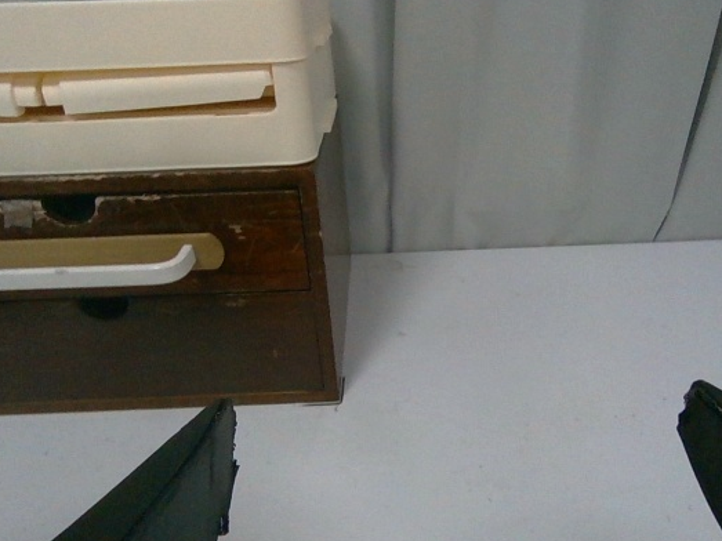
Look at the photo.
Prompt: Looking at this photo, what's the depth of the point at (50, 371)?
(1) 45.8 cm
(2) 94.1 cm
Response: (1) 45.8 cm

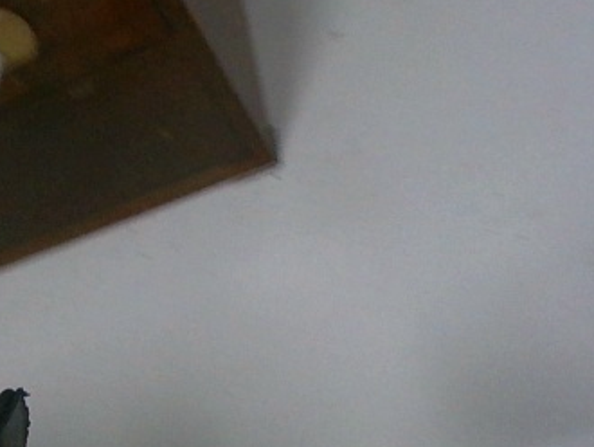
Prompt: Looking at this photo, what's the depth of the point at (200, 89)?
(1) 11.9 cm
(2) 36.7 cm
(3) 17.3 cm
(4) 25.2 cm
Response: (2) 36.7 cm

